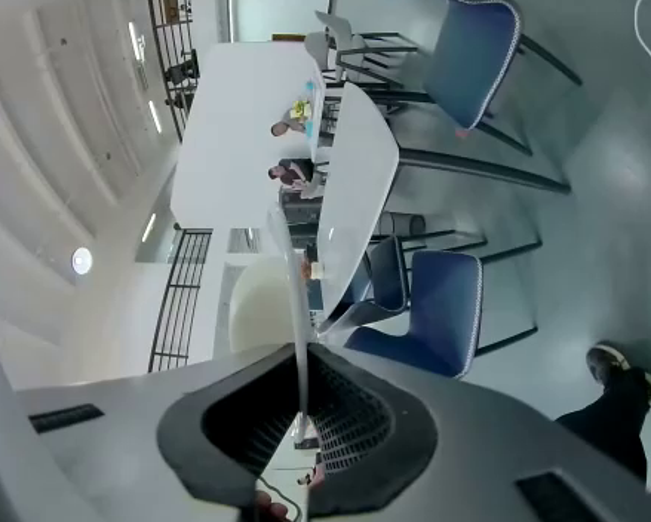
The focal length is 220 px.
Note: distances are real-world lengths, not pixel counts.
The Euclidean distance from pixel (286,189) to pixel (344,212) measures 347 cm.
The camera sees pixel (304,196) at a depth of 250 cm.
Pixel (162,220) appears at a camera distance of 532 cm.
